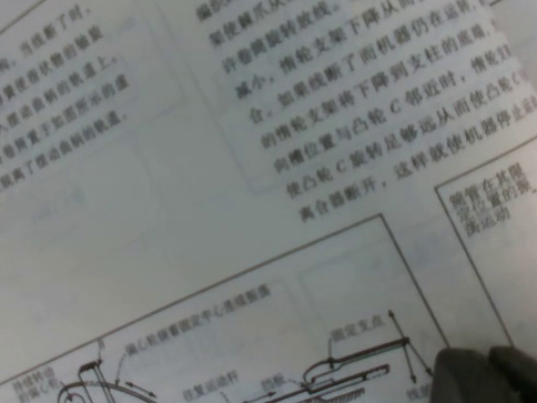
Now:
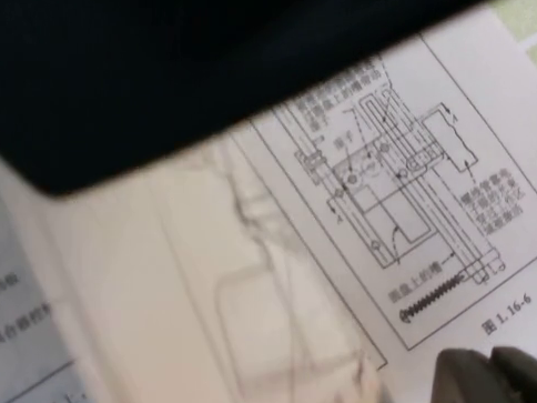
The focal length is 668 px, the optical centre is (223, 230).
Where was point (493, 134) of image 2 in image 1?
out of view
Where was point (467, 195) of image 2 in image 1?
out of view
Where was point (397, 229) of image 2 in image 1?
out of view
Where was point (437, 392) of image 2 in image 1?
on the gripper
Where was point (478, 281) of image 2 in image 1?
out of view
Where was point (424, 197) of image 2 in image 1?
out of view
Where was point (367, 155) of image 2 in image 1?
out of view
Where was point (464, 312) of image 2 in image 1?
out of view
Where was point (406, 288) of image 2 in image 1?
out of view
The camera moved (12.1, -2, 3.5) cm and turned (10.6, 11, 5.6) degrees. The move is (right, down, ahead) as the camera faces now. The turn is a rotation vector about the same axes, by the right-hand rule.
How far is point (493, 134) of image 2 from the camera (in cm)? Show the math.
Same point in image 1: out of view, so can't triangulate
Depth by eye ≈ 14.9 cm
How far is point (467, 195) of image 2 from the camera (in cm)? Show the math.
Same point in image 1: out of view, so can't triangulate
Depth by eye ≈ 14.6 cm
